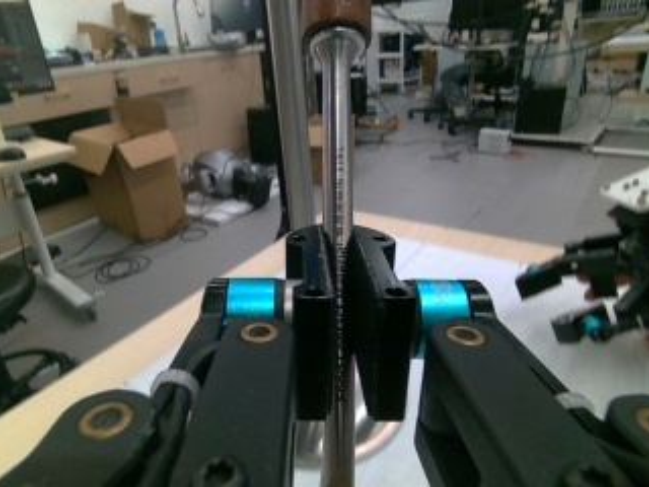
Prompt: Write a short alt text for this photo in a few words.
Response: Robot gripper holding a metal rod

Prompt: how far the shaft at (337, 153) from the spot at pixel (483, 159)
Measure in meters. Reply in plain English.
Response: Straight line: 3.33 m.

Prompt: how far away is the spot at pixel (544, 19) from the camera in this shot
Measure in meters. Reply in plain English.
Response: About 3.66 m.

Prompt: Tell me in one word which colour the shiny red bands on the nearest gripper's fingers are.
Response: Blue

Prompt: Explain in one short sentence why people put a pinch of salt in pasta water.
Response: It seasons the pasta as it cooks.

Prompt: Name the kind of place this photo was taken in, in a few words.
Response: A cluttered lab or workshop

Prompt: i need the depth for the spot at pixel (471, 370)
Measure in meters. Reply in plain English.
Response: I'd estimate 0.06 m.

